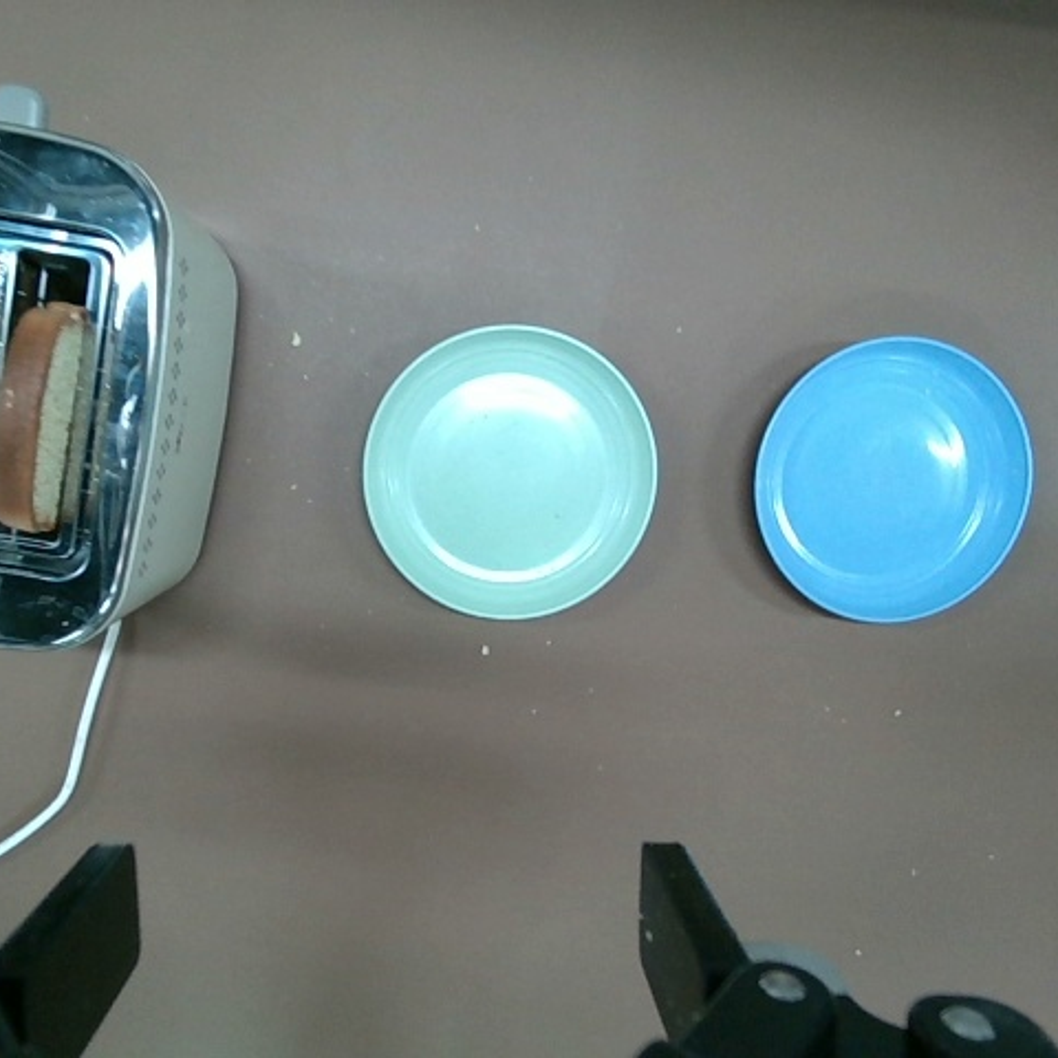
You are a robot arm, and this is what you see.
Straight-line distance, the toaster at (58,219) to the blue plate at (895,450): 54.7 centimetres.
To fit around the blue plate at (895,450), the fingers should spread 19.4 centimetres.
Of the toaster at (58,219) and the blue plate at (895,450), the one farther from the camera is the blue plate.
